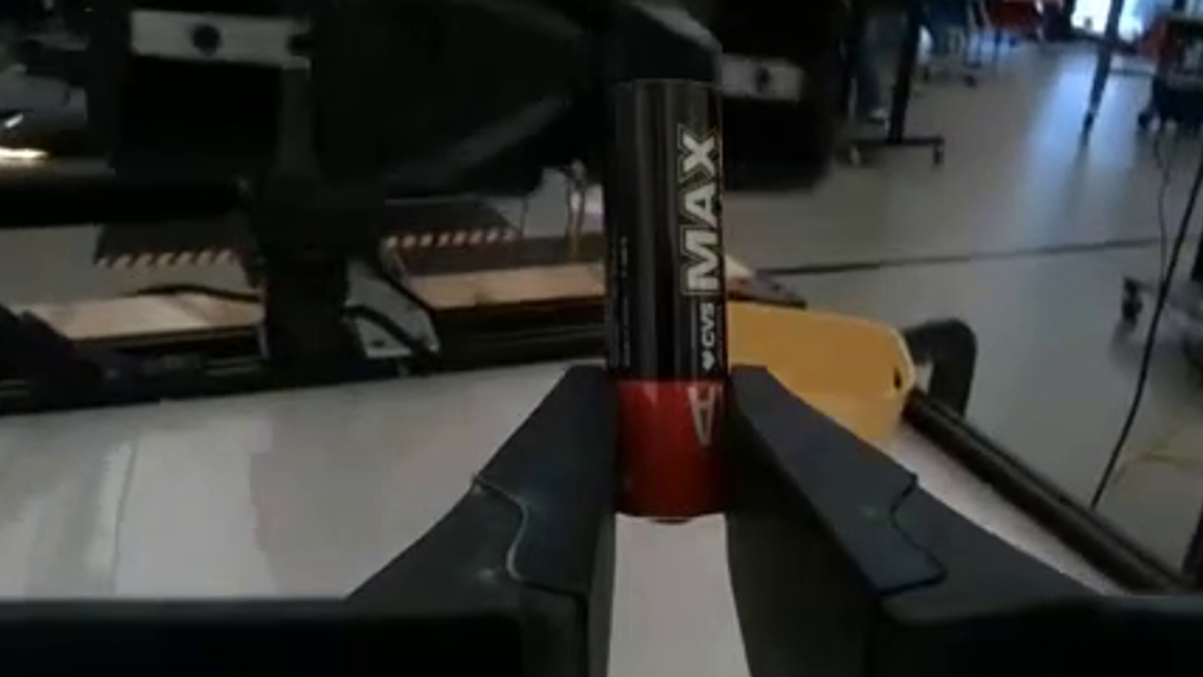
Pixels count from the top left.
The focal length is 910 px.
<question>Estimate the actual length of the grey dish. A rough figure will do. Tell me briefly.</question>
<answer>I can't find the grey dish in this picture.</answer>
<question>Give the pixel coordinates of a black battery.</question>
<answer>(664, 248)</answer>
